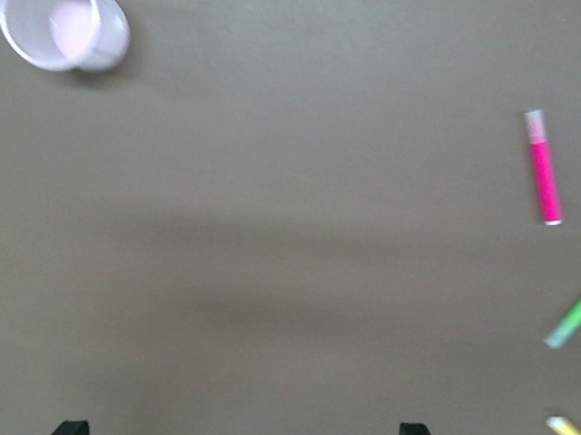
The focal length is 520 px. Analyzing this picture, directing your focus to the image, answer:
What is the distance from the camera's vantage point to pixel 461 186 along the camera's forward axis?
0.596m

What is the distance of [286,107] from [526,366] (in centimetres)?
43.1

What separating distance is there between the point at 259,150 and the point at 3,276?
347mm

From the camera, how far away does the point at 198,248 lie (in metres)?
0.611

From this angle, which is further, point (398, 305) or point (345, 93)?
point (398, 305)

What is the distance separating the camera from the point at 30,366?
0.644 meters

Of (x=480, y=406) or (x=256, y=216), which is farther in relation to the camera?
(x=480, y=406)

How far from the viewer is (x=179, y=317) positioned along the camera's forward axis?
629 mm

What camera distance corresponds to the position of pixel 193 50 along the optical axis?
0.565 metres

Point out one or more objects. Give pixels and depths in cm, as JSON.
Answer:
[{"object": "pale pink cup", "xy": [59, 14], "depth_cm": 55.1}, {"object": "pink marker", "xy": [543, 166], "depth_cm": 58.5}]

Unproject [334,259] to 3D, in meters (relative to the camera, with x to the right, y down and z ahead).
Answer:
(0.052, 0.049, 0.614)

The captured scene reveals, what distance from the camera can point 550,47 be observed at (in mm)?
565

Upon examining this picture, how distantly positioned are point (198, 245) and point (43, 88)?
244mm

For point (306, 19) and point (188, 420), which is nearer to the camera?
point (306, 19)

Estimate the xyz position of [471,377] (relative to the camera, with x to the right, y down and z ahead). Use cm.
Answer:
(22.5, 20.0, 64.6)

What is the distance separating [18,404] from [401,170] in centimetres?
56.4

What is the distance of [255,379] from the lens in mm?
647

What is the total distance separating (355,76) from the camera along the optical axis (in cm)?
57.1
